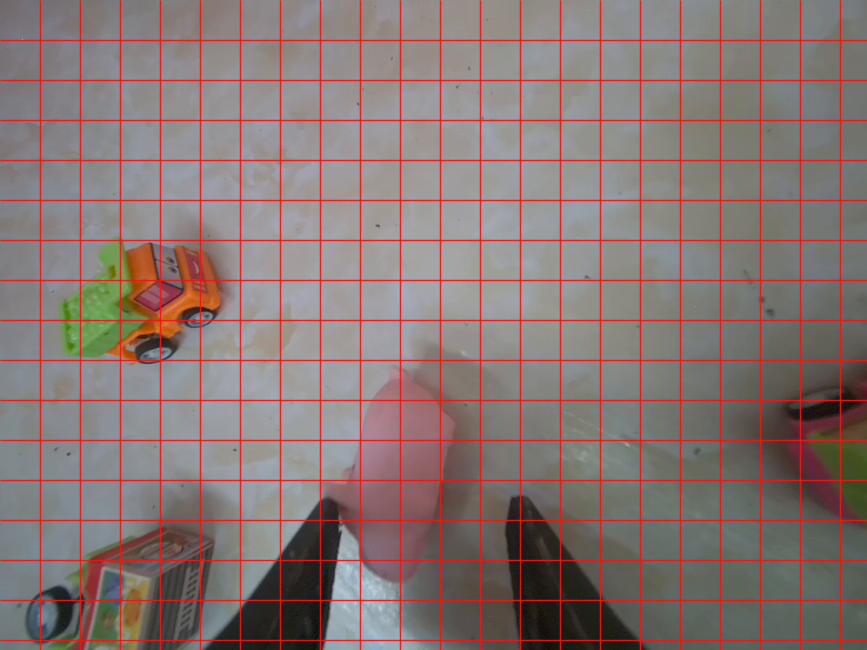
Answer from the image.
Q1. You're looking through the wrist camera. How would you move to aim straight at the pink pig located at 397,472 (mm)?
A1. left: 5 mm, up: 8 mm

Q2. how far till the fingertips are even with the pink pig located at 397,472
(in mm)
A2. 6 mm

